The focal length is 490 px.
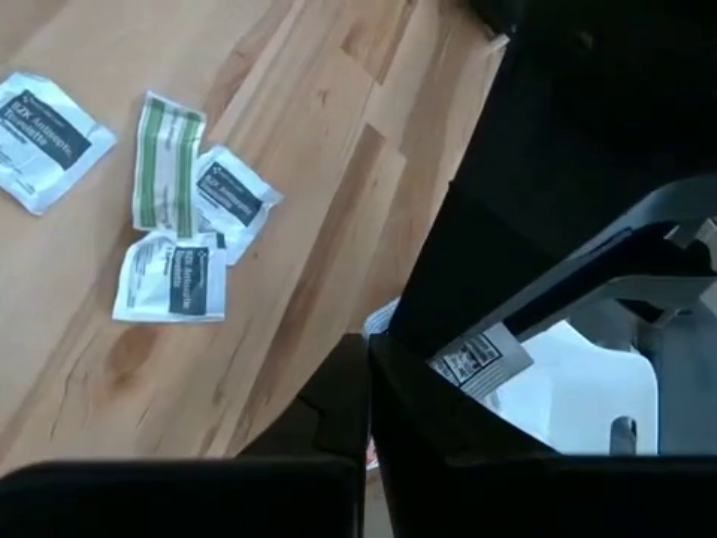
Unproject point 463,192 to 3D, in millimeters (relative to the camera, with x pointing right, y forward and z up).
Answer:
(22, 106, 17)

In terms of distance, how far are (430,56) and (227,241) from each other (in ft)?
0.89

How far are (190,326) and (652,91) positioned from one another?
0.22 meters

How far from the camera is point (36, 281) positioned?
203mm

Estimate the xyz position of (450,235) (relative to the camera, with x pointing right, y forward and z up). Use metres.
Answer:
(0.020, 0.106, 0.007)

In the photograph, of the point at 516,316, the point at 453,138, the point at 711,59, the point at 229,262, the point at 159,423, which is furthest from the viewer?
the point at 453,138

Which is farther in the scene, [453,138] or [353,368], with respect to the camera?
[453,138]

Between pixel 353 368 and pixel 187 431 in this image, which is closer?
pixel 353 368

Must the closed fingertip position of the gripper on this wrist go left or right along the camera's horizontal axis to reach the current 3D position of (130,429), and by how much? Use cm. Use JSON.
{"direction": "left", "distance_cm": 10.8}

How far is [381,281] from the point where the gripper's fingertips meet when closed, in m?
0.23

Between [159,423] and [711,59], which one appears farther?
[159,423]

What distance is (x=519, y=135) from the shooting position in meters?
0.10

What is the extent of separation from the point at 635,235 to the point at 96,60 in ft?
0.83

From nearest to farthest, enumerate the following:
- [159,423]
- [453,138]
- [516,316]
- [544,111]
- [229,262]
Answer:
[544,111], [516,316], [159,423], [229,262], [453,138]

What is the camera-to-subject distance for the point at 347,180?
0.33 m

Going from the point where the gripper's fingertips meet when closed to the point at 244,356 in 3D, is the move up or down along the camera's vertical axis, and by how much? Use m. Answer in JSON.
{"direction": "down", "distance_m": 0.029}

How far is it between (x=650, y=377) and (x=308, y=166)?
29.6cm

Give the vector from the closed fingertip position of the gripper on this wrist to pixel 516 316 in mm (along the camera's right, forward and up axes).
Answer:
(37, 17, 6)

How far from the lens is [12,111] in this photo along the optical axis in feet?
0.68

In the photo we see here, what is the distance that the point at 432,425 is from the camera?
2.62 inches

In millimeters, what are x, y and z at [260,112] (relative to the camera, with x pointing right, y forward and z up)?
(-61, 298, 97)

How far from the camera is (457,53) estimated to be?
45.2 centimetres

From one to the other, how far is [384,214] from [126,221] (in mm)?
178

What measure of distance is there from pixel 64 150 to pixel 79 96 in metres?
0.03

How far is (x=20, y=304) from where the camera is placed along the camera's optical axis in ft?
0.65

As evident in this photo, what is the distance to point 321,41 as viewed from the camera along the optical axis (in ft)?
1.13

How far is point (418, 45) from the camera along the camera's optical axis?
16.46 inches
